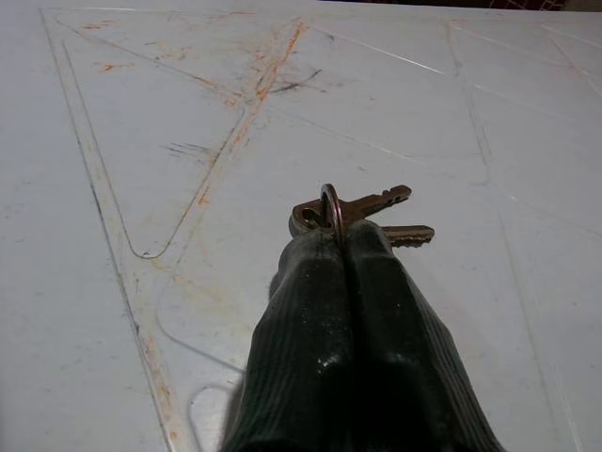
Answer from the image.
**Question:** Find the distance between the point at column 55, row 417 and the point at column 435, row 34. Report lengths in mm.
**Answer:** 318 millimetres

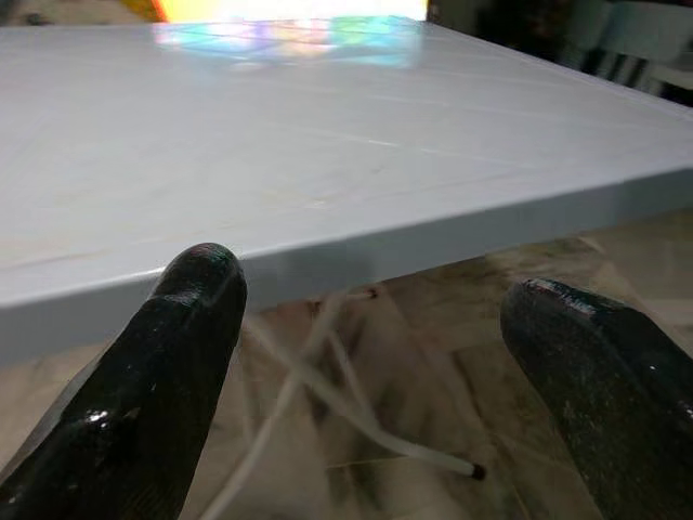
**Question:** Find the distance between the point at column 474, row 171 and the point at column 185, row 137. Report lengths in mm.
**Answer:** 235 millimetres

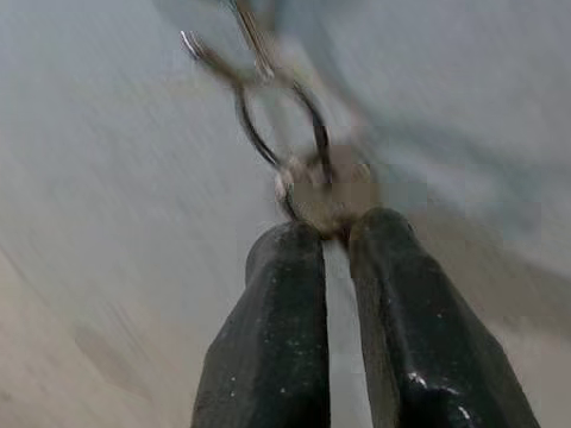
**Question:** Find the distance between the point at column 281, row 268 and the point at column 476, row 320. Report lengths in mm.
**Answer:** 30 millimetres

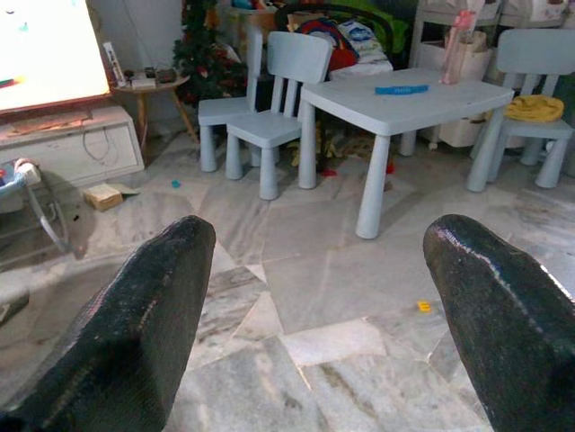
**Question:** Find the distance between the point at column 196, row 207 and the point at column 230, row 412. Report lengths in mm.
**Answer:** 889 millimetres

